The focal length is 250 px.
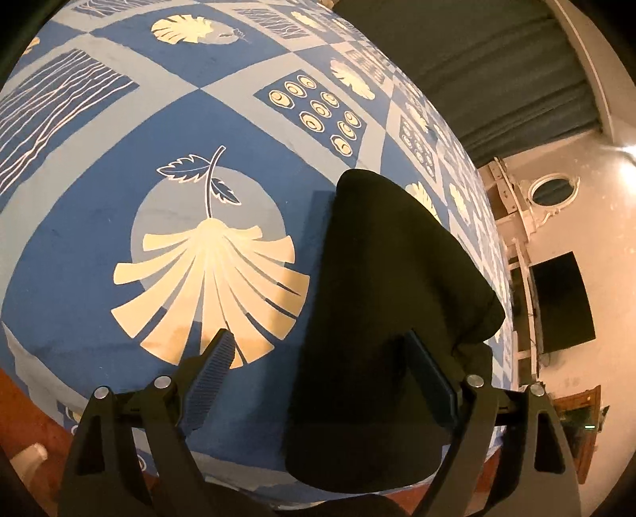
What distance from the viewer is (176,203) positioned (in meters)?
0.133

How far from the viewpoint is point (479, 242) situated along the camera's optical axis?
63.7 centimetres

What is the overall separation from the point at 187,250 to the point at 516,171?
3.576 meters

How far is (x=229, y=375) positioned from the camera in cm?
12.3

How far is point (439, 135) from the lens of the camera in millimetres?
823

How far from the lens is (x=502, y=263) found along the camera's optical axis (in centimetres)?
91.5

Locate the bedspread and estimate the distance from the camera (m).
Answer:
(119, 247), 0.103 m

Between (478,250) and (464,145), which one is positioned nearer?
(478,250)

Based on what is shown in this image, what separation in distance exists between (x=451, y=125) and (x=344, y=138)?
2.940 m

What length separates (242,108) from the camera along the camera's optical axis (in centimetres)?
19.2

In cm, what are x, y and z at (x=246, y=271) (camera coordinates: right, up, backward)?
(-4.6, -0.3, -15.2)

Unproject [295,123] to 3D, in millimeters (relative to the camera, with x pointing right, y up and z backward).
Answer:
(-25, 154, -232)

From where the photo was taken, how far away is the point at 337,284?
0.160 m

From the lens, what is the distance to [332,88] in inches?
12.85

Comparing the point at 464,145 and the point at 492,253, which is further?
the point at 464,145

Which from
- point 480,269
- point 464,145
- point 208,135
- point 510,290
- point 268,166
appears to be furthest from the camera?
point 464,145

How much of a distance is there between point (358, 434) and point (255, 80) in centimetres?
34.2

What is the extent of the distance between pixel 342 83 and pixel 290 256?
1.277 ft
